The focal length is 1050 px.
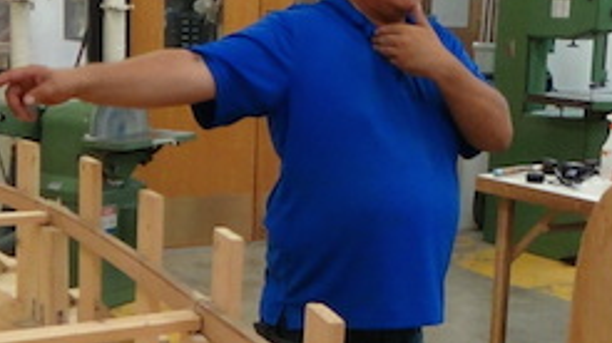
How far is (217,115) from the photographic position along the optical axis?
185 cm

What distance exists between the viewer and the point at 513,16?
255 inches

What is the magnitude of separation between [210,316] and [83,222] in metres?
0.70

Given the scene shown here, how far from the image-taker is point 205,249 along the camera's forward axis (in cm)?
661

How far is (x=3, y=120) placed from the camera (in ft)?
14.2

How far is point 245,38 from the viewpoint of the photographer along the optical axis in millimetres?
1864

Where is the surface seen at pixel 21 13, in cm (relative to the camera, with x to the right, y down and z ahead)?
(-151, -83, 561)

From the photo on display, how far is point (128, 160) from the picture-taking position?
434 centimetres

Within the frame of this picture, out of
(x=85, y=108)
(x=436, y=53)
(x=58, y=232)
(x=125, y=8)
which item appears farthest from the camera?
(x=125, y=8)

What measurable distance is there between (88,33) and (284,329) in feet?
14.2

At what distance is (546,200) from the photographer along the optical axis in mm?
3920

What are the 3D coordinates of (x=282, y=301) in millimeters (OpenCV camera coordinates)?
(-44, 246, 1957)

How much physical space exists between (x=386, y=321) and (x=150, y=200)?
0.55 m

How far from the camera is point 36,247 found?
259 cm

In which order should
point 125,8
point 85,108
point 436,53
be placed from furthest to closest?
point 125,8, point 85,108, point 436,53

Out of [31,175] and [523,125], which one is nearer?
[31,175]

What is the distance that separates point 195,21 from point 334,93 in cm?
471

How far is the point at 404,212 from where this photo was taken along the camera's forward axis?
73.5 inches

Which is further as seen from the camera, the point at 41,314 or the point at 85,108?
the point at 85,108

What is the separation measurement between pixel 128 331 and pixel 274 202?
38cm

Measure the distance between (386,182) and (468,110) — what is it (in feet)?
0.65

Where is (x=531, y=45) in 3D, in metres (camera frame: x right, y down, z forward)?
(1.37, -0.76, 6.39)

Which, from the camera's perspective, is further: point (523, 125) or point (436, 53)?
point (523, 125)
